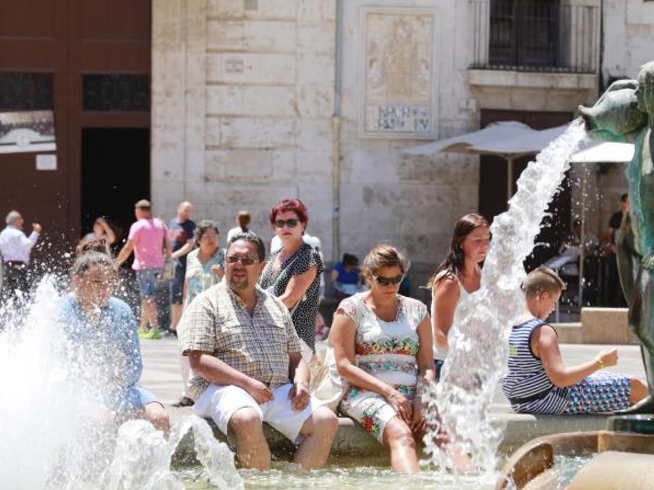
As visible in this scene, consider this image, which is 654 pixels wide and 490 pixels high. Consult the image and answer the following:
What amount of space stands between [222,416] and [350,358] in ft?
3.28

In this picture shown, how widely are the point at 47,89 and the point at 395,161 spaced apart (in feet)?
14.9

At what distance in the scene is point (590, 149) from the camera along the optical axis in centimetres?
3098

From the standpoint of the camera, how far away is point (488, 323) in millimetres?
13501

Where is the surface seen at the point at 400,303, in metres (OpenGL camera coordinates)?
(0.37, -0.29, -13.99)

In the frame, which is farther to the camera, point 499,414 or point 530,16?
point 530,16

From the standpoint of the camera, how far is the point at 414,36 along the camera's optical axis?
36.2 m

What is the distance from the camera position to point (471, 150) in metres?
33.4

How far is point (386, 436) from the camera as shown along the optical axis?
13.3 metres

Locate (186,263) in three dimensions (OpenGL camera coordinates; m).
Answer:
(-1.45, -0.19, -29.12)

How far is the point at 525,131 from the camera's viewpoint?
3477 centimetres

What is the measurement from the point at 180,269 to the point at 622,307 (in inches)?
250

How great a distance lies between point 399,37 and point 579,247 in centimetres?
366

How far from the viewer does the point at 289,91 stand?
36079 millimetres

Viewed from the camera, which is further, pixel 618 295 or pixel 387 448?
pixel 618 295

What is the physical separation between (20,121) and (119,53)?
153 cm

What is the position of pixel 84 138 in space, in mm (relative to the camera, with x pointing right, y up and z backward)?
(-3111, 1366, -36270)

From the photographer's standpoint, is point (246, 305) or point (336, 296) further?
point (336, 296)

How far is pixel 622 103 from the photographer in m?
10.7

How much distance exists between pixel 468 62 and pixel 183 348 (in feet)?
77.0

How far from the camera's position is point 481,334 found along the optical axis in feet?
44.4
